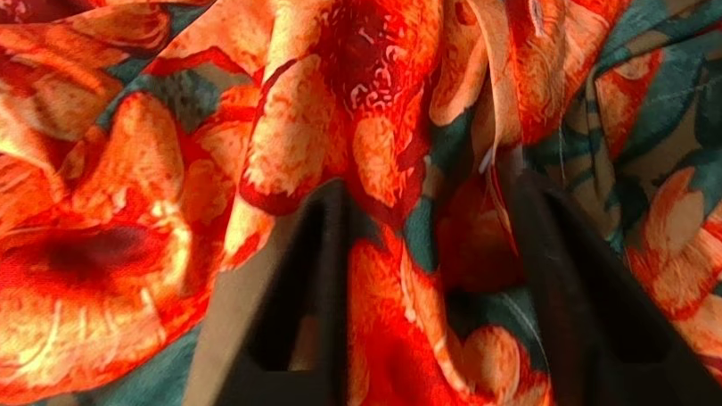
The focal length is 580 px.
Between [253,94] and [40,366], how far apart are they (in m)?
0.095

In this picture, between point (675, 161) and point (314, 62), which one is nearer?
point (314, 62)

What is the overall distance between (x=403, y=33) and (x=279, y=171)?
59 mm

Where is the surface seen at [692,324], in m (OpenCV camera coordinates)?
(0.171, 0.063, 0.289)

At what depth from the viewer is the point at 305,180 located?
159mm

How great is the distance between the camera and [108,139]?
0.159 meters

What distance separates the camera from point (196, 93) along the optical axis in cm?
17.0

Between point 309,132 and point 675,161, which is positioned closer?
point 309,132

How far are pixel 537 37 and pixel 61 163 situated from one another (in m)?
0.152

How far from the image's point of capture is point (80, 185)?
16.0 cm

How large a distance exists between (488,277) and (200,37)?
12.2 centimetres

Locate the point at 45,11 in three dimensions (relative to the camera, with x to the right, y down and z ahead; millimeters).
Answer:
(-94, -57, 177)

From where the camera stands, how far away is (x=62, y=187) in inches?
6.20

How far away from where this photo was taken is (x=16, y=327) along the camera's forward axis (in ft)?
0.500

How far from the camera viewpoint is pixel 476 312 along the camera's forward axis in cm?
19.6

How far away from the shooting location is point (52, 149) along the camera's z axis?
5.94 inches

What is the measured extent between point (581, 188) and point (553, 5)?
0.212 ft

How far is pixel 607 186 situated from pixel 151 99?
15.8 centimetres

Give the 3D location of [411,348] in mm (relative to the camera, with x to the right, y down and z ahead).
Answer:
(15, 45, 177)

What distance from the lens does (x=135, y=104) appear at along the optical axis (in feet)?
0.517
